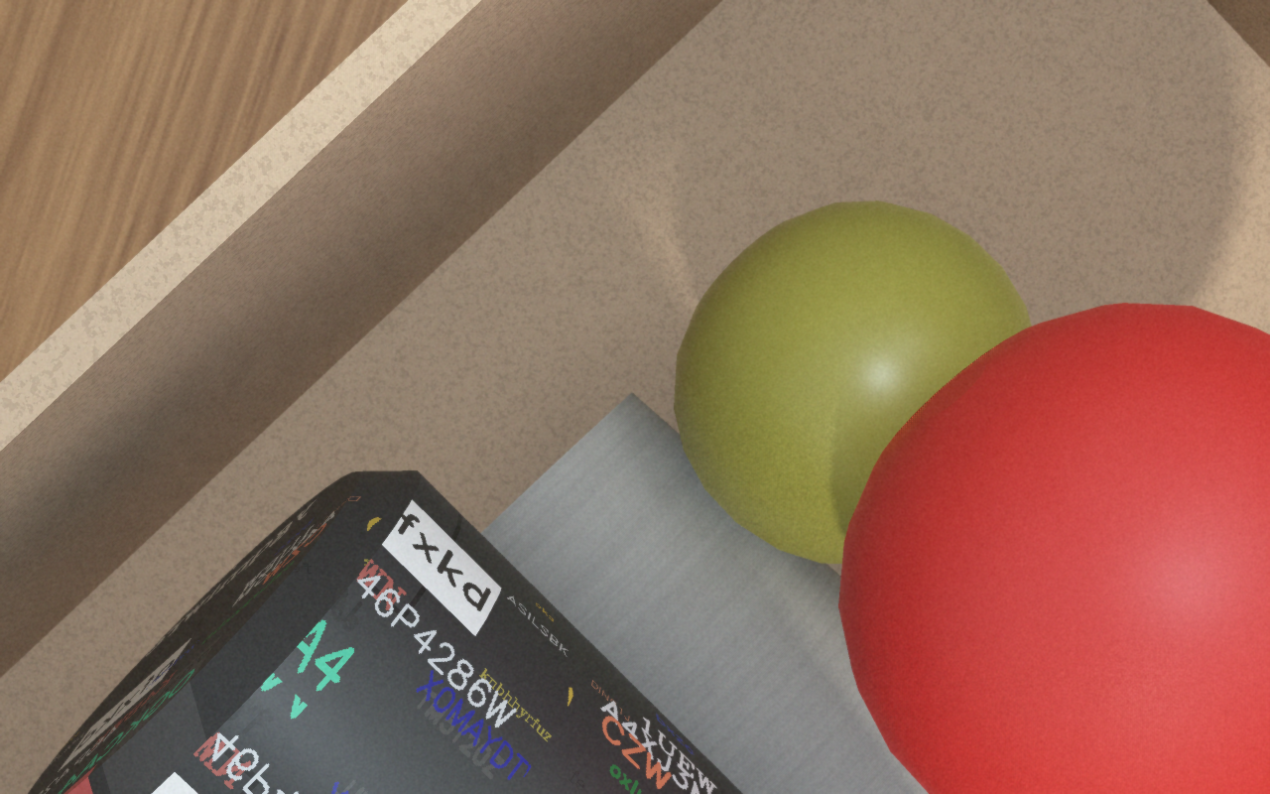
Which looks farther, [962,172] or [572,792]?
[962,172]

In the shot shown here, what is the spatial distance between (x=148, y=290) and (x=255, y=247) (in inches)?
0.79

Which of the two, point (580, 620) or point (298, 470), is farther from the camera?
point (298, 470)

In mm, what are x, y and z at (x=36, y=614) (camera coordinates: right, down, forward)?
(-108, 39, 378)

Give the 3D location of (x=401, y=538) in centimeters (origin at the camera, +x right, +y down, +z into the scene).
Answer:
(-3.1, 1.9, 27.8)

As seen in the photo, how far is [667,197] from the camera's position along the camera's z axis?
41.2 cm

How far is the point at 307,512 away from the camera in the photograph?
311mm

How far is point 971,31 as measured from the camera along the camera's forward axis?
412mm

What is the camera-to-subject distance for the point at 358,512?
282 mm

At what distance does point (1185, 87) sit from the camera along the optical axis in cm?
41.2

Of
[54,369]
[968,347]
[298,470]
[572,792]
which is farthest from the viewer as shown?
[298,470]

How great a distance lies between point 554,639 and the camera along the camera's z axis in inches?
11.45

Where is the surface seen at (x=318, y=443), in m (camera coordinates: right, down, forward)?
(-0.062, 0.009, 0.412)

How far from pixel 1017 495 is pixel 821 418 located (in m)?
0.062

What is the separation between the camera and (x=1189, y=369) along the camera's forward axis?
0.272m

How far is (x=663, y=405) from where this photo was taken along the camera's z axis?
1.350 feet

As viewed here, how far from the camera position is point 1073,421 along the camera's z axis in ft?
0.882

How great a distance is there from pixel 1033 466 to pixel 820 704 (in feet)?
0.310

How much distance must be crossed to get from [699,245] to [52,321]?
12.9 centimetres

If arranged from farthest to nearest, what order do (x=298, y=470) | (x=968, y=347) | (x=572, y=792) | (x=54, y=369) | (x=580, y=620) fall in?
(x=298, y=470) > (x=580, y=620) > (x=968, y=347) > (x=572, y=792) > (x=54, y=369)

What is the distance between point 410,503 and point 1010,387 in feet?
0.270

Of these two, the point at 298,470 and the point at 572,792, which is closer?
the point at 572,792

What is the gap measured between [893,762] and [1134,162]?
136 millimetres
